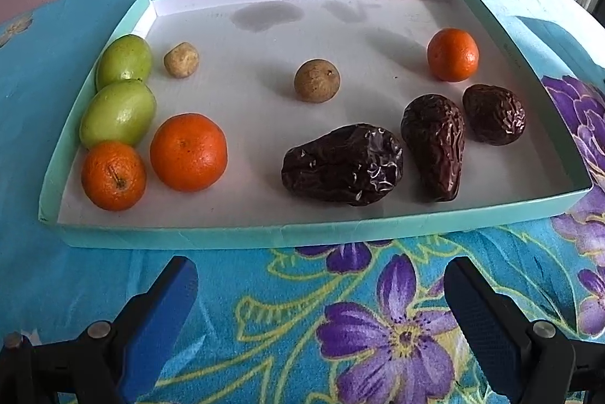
If the pale lumpy fruit seen at 182,60 were turned to face the dark wrinkled date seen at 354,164, would it be facing to the right or left in the photo? right
Viewing this image upside down (turned, not mirrored), which side of the dark wrinkled date is the pale lumpy fruit seen at 182,60 on, left or right? right
Shove the round brown fruit seen at 318,80 toward the orange seen at 188,149: does it go left or right in this picture? left
